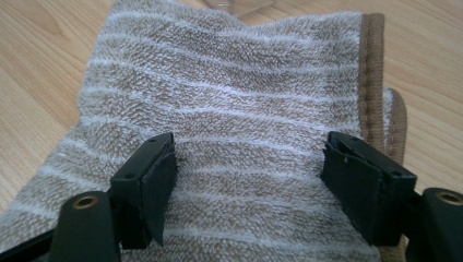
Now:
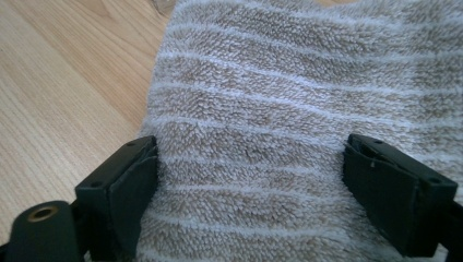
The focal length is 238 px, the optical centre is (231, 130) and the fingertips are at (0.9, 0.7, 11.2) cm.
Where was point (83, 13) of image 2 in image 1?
[33, 30]
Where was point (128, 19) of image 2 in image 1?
[80, 36]
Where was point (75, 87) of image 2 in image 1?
[20, 104]
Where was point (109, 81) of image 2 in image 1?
[57, 97]
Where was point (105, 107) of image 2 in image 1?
[51, 123]
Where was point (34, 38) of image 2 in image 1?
out of view
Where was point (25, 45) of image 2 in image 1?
out of view
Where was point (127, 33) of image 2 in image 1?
[78, 50]
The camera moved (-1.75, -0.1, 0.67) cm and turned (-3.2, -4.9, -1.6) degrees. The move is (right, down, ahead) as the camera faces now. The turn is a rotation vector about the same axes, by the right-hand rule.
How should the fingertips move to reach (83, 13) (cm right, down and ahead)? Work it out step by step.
Same point in image 1: (33, 30)
Lens distortion: small
Corrected for the turn = (33, 30) rotated by (3.2, 4.9, 1.6) degrees = (64, 16)
Shift in x = 64 - 83 = -19 px
Pixels from centre = 64 - 231 = -167 px
Depth = (focal length * move right - pixels from centre * move ahead) / shift = (238 * (-1.75) - (-167) * 0.67) / (-19) = (-416.5 - (-111.89)) / (-19) = -304.61 / (-19) = 16.0 cm
Right of the camera = (x - centre x) * depth / focal length = (83 - 231) * 16.0 / 238 = -9.9 cm
Down from the camera = (y - centre y) * depth / focal length = (13 - 130) * 16.0 / 238 = -7.9 cm
Offset = (right, down, depth) - fingertips = (-9.9, -7.9, 16.0) - (0.9, 0.7, 11.2) = (-10.8, -8.6, 4.8) cm
If I closed now, would that point be between the fingertips? no
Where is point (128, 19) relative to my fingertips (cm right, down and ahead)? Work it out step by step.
Same point in image 1: (80, 36)
Lens distortion: small
Corrected for the turn = (80, 36) rotated by (3.2, 4.9, 1.6) degrees = (107, 21)
Shift in x = 107 - 128 = -21 px
Pixels from centre = 107 - 231 = -124 px
Depth = (focal length * move right - pixels from centre * move ahead) / shift = (238 * (-1.75) - (-124) * 0.67) / (-21) = (-416.5 - (-83.08)) / (-21) = -333.42 / (-21) = 15.9 cm
Right of the camera = (x - centre x) * depth / focal length = (128 - 231) * 15.9 / 238 = -6.9 cm
Down from the camera = (y - centre y) * depth / focal length = (19 - 130) * 15.9 / 238 = -7.4 cm
Offset = (right, down, depth) - fingertips = (-6.9, -7.4, 15.9) - (0.9, 0.7, 11.2) = (-7.8, -8.1, 4.7) cm
If I closed now, would that point be between the fingertips? no
